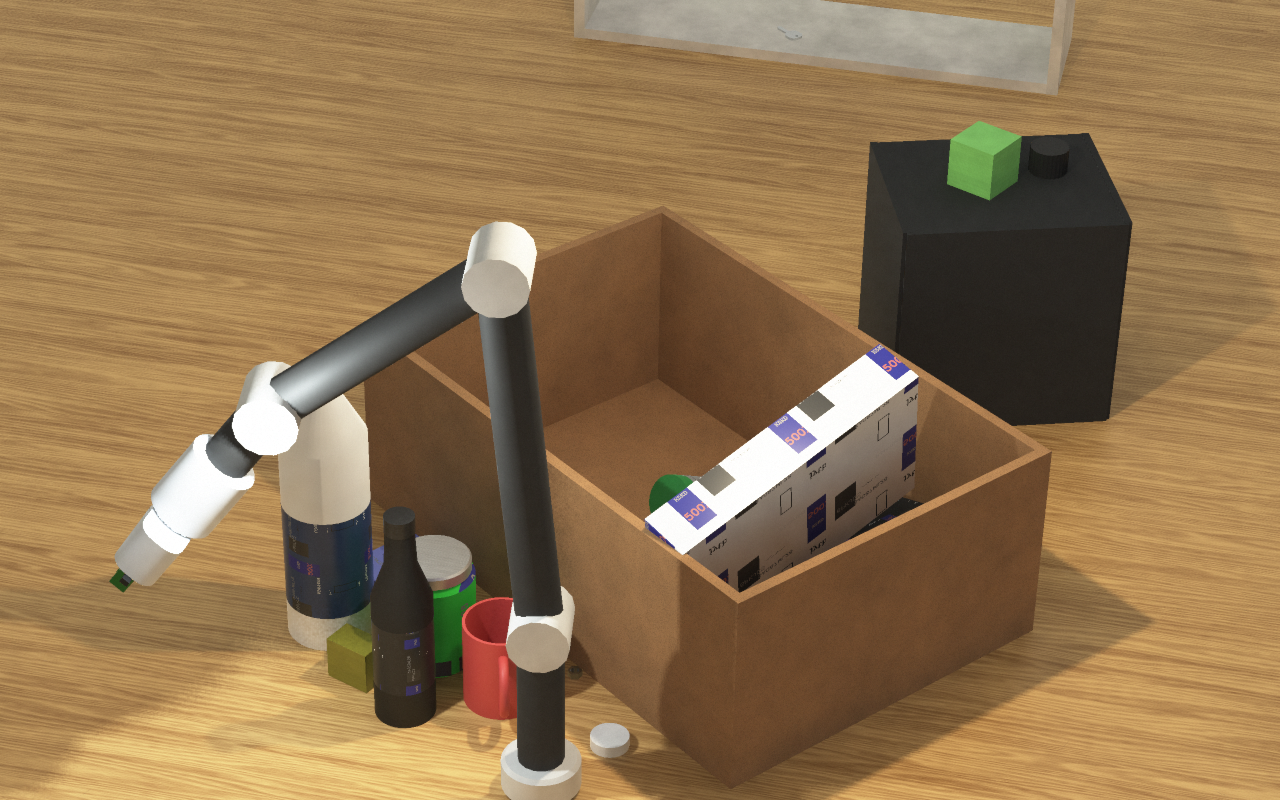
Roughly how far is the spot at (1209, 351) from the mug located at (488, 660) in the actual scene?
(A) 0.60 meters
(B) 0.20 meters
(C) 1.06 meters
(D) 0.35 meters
C
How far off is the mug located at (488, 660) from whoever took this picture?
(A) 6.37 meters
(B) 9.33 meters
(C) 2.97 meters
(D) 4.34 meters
C
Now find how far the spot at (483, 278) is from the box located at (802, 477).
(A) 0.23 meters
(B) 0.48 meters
B
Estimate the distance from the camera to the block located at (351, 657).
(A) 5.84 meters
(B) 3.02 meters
B
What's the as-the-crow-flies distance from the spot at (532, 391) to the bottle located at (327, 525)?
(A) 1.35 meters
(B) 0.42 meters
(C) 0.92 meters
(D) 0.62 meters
B
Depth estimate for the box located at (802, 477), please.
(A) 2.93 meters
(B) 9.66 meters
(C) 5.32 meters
A
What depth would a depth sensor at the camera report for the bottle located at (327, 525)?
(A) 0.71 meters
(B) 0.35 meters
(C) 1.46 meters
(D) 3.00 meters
D
